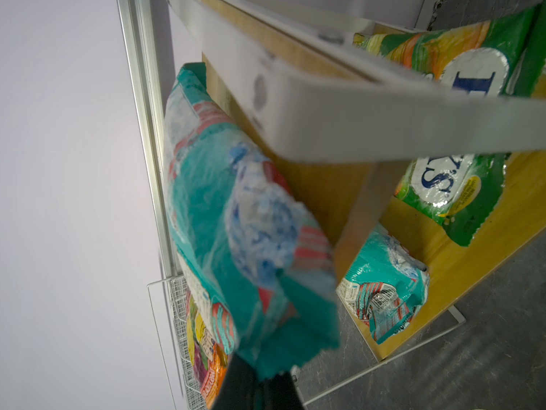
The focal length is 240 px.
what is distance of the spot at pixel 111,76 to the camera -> 25.4 centimetres.
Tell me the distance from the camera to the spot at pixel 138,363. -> 55.6 centimetres.
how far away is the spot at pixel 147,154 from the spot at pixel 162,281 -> 21.6 centimetres.
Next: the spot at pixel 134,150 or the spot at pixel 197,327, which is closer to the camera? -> The spot at pixel 197,327.
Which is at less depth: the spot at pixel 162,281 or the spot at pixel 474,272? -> The spot at pixel 474,272.
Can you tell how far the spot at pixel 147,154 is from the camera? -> 29.5 centimetres.
